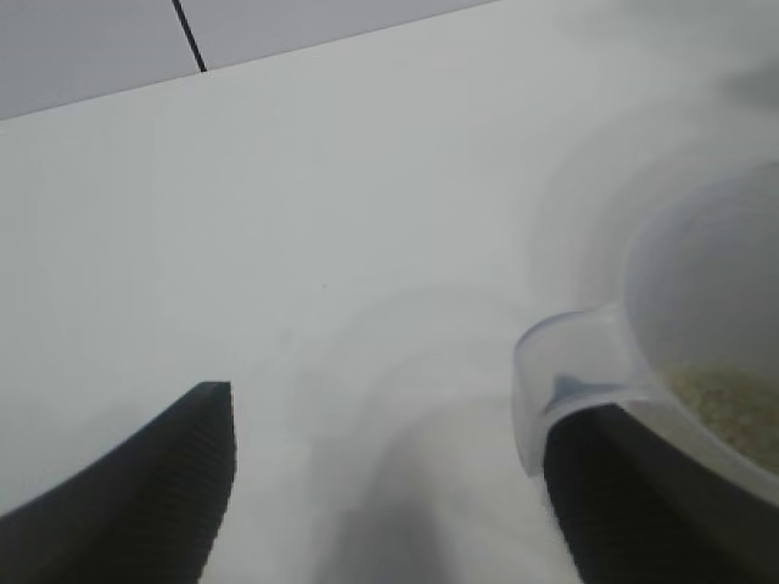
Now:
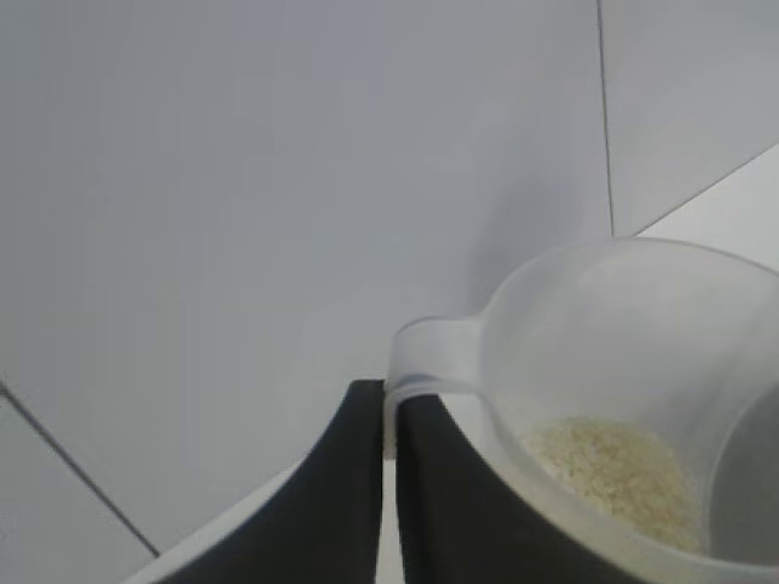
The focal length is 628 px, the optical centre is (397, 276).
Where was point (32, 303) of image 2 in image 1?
out of view
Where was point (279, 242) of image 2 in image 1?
out of view
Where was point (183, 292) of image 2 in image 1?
out of view
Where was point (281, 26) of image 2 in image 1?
out of view
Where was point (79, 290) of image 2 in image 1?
out of view
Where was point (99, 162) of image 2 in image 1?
out of view
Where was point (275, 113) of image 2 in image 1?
out of view
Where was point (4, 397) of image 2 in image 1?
out of view
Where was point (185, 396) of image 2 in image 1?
out of view
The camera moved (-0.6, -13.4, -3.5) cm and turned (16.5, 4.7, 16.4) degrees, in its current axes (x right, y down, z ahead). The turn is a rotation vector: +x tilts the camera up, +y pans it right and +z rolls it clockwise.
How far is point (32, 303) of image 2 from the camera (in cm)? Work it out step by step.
Match in image 1: out of view, so can't triangulate
Depth ≈ 31.4 cm
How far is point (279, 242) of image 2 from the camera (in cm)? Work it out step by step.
Match in image 1: out of view, so can't triangulate
Depth ≈ 36.7 cm
